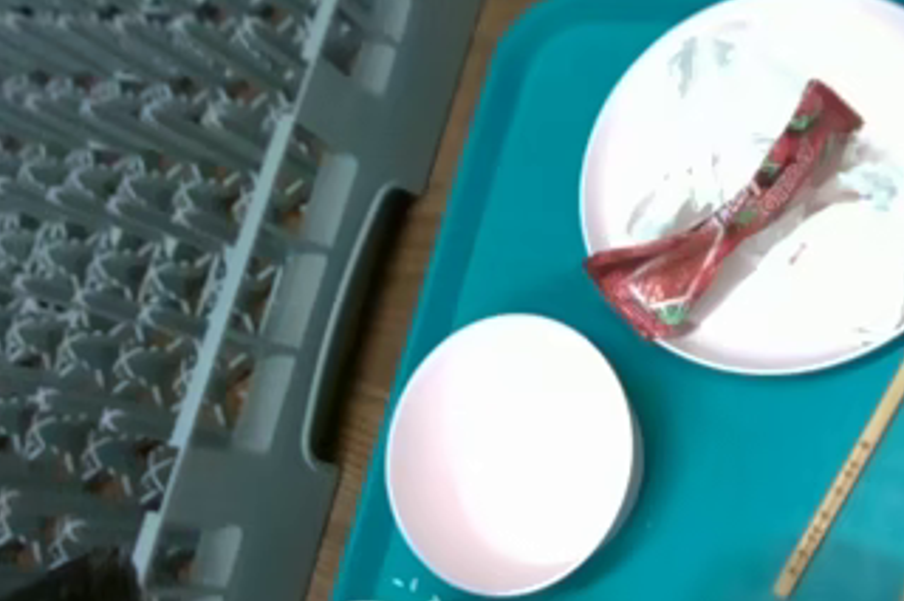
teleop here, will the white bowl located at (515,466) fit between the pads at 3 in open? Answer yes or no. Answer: no
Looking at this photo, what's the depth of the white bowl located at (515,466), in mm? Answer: about 433 mm
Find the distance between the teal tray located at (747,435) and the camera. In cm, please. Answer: about 40.0 cm
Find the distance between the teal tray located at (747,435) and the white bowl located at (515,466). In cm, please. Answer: about 11.0 cm
